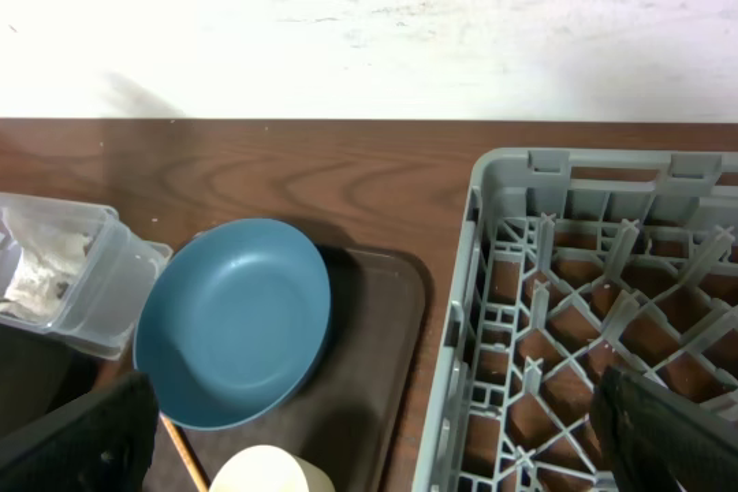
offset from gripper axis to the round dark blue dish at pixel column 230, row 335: Left by 14.2 centimetres, then down by 20.1 centimetres.
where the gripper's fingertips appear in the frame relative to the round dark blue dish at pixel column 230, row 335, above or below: Below.
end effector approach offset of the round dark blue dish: 29.9 centimetres.
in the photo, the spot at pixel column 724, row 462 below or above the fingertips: Below.
